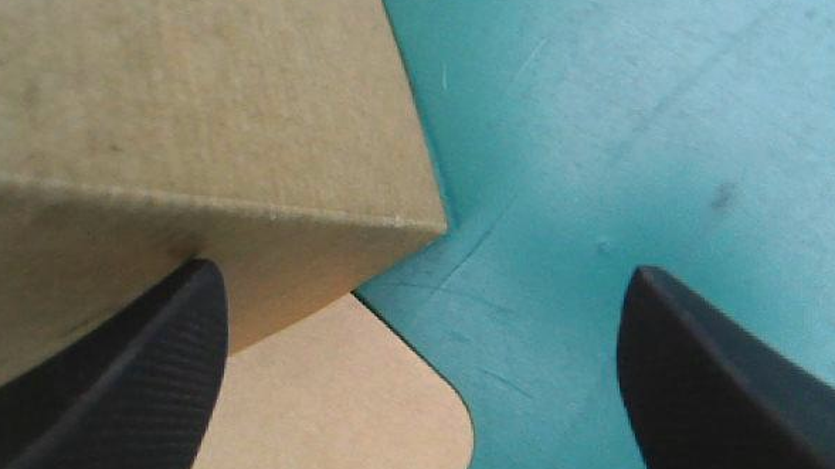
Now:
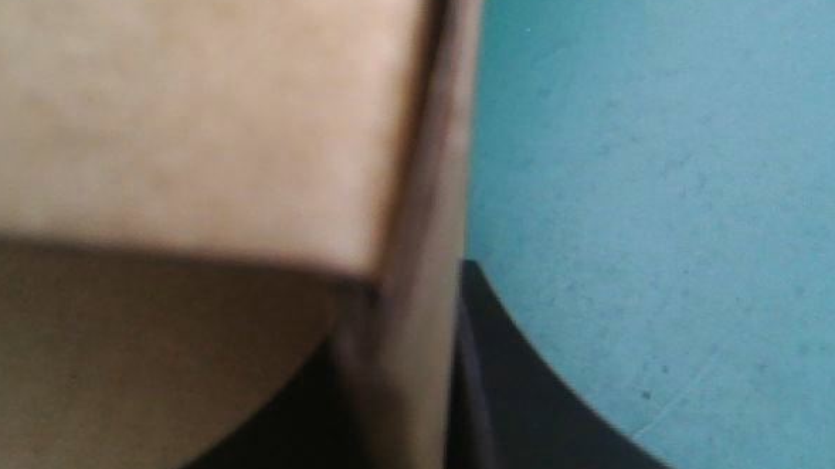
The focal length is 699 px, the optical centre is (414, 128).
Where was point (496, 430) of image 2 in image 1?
on the gripper
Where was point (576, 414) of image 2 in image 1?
on the gripper
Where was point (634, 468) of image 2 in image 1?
on the gripper
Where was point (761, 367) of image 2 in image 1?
out of view
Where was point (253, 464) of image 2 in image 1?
on the gripper
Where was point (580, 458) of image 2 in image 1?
on the gripper
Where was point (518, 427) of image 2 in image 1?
on the gripper
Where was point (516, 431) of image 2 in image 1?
on the gripper
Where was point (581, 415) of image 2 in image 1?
on the gripper
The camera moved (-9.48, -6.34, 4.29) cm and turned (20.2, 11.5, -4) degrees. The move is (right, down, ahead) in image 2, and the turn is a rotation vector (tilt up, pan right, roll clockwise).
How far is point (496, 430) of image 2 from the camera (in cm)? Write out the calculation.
Same point in image 1: it moves with the camera, so can't triangulate
Estimated depth ≈ 7.2 cm
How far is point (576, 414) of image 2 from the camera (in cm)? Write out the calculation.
Same point in image 1: it moves with the camera, so can't triangulate
Estimated depth ≈ 7.7 cm
